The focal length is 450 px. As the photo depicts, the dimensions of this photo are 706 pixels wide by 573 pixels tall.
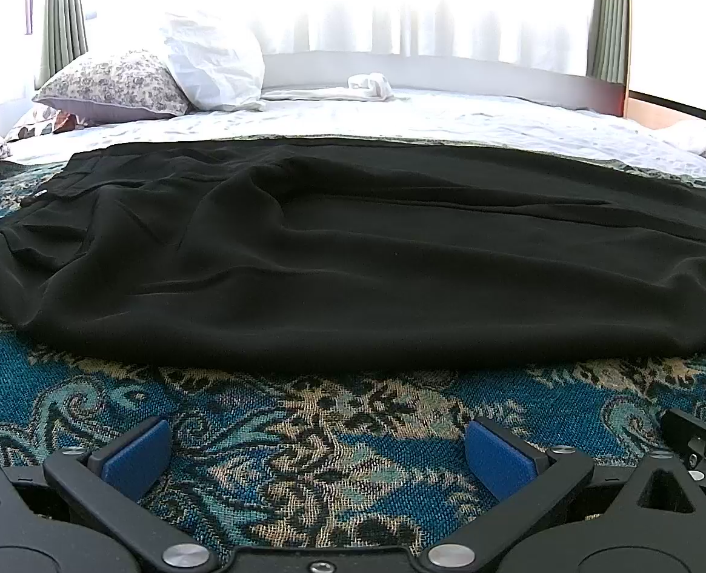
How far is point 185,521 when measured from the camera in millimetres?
104

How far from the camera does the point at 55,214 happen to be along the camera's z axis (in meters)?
0.30

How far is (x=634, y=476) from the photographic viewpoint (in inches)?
2.92

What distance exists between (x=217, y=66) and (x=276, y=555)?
3.611 ft

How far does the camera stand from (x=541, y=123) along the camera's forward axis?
97.0 centimetres

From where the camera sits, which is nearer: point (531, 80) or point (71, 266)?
point (71, 266)

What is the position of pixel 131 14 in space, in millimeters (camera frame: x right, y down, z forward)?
(-829, -1075, 1368)

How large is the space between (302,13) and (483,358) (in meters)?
1.67

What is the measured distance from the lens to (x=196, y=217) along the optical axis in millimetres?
246

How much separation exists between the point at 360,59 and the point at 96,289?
1.60 m

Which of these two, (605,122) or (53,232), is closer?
(53,232)

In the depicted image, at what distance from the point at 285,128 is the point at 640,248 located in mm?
590

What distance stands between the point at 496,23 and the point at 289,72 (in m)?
0.83

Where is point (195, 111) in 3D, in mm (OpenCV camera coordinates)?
(-387, -445, 1029)

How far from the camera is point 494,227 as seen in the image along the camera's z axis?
0.29m

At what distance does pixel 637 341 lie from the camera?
0.17m

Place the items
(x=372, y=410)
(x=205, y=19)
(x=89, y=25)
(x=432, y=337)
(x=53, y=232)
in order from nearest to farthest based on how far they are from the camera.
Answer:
(x=372, y=410)
(x=432, y=337)
(x=53, y=232)
(x=205, y=19)
(x=89, y=25)

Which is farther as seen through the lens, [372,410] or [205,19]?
[205,19]

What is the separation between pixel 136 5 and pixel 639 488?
1927 millimetres

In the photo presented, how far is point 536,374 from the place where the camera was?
165 millimetres

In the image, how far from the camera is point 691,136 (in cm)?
89.7

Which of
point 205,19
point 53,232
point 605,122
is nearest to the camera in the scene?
point 53,232

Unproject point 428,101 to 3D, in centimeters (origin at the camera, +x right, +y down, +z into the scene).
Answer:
(22.3, -53.5, 122.0)
